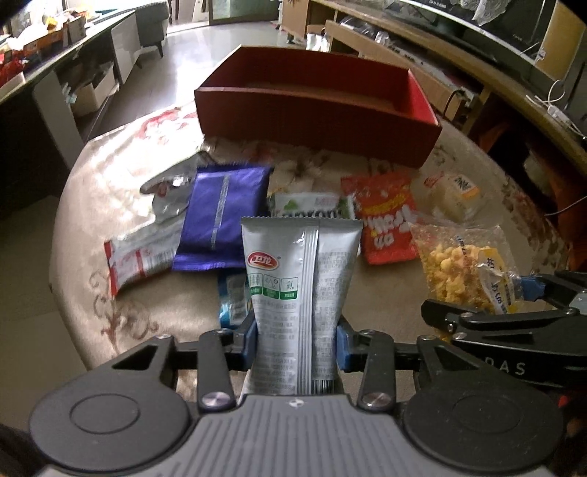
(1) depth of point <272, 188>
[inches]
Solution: The camera is 10.8 in from point <272, 188>.
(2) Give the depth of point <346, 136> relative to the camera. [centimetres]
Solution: Close to 28.4 cm.
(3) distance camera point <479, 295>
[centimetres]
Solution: Close to 15.1 cm.
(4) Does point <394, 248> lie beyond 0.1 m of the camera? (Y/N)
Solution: Y
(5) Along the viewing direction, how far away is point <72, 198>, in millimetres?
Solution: Somewhere near 250 mm.
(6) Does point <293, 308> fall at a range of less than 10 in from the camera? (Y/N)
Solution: Y
